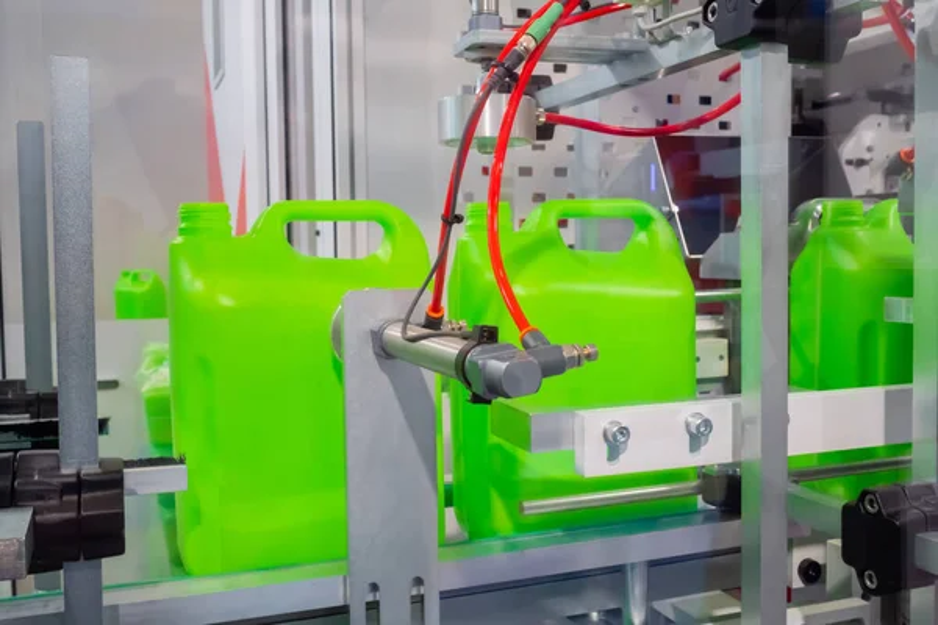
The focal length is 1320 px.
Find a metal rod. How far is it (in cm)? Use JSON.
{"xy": [696, 488], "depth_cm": 109.3}
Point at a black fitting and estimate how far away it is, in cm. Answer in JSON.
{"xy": [69, 508], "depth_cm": 80.5}
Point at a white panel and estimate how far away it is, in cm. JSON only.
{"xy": [727, 430], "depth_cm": 96.7}
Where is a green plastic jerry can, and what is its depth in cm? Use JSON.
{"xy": [268, 380], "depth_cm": 97.5}
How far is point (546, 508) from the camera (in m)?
1.045
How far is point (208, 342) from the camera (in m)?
0.962
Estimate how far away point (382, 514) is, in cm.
87.1
